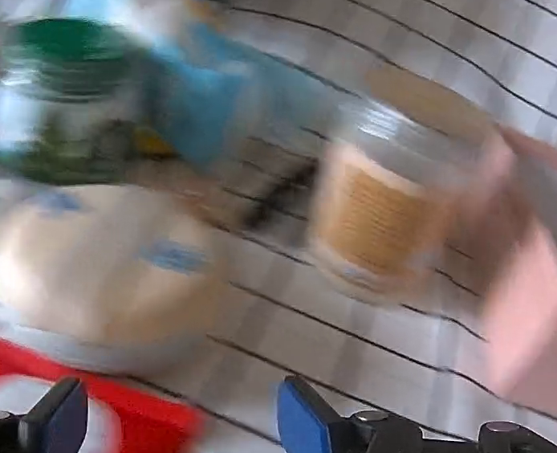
**Is the spot at pixel [84, 83] at a shallower depth than the spot at pixel [121, 360]? Return JSON.**
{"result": false}

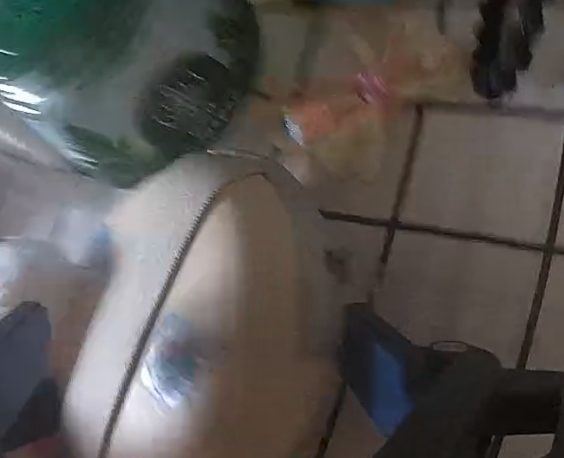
**Is the spot at pixel [560, 94] at a shallower depth than the spot at pixel [332, 173]? Return JSON.**
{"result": true}

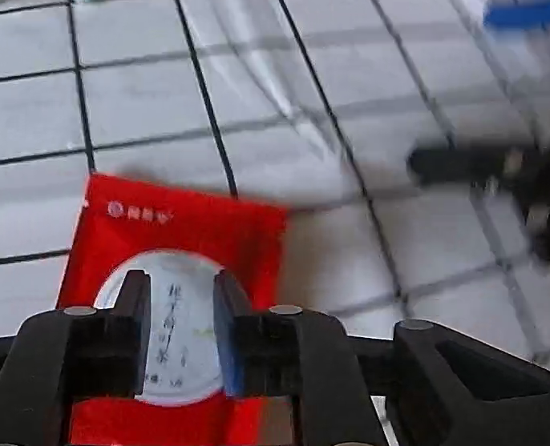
**Is the spot at pixel [527, 404] at a shallower depth than the spot at pixel [411, 91]? Return JSON.**
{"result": true}

